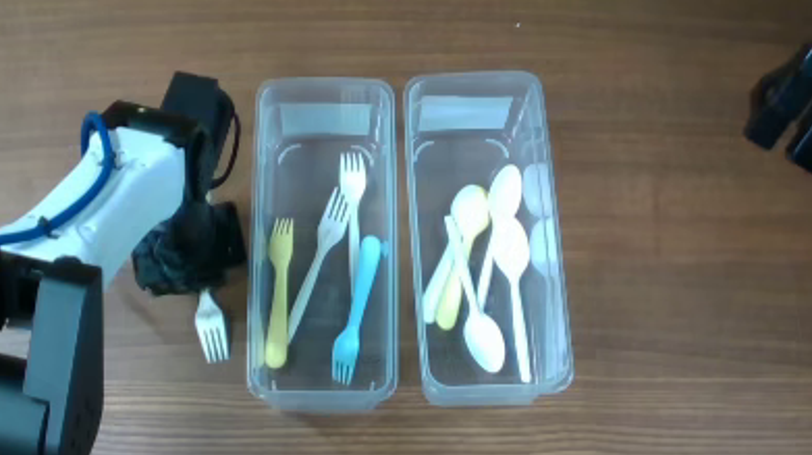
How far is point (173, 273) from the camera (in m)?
0.84
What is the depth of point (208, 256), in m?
0.83
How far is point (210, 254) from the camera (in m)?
0.84
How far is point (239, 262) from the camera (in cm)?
83.9
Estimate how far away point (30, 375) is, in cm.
50.4
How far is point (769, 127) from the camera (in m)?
0.59
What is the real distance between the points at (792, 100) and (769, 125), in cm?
2.0
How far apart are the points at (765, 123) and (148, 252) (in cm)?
50.8
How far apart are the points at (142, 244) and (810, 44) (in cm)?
54.6
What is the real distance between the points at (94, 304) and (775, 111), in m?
0.42
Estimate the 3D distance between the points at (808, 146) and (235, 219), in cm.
47.1
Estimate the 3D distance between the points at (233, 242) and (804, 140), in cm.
46.6
